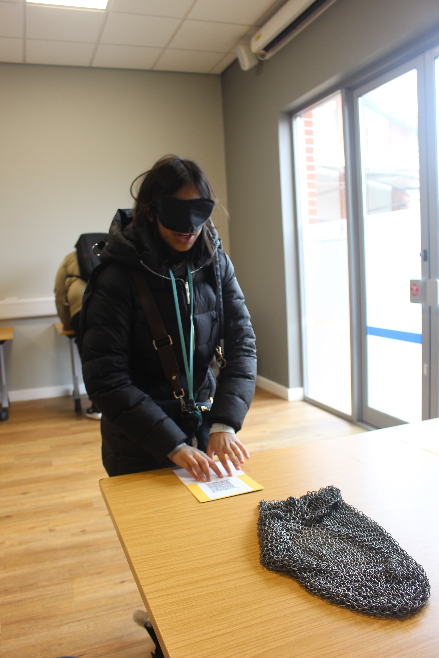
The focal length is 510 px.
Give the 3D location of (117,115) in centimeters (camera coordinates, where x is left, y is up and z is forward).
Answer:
(98, 206, 496)

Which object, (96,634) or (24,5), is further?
(24,5)

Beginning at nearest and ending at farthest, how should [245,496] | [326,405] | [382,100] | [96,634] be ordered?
[245,496], [96,634], [382,100], [326,405]

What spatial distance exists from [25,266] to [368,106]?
3260 millimetres

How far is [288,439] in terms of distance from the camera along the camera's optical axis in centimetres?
352

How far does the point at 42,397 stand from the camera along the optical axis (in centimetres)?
500

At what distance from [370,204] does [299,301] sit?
117 cm

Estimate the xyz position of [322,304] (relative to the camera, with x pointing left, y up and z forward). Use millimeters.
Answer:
(-824, 193, 4102)

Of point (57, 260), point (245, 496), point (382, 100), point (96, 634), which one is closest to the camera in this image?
point (245, 496)

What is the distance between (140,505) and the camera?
111cm

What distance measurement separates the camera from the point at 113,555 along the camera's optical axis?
222cm

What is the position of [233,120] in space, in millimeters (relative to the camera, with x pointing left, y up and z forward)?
(-134, 2061, 5078)

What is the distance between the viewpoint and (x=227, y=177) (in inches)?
213

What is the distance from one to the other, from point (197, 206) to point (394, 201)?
223 centimetres

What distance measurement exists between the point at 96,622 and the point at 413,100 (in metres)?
3.04

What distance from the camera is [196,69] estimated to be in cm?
505

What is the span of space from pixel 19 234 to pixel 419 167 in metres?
3.52

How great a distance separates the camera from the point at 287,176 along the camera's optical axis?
14.0 ft

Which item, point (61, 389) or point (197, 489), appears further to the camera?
point (61, 389)

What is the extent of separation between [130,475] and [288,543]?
508 millimetres

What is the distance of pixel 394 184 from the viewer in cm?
319

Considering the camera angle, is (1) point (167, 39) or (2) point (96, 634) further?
(1) point (167, 39)

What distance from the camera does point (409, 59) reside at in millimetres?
2932
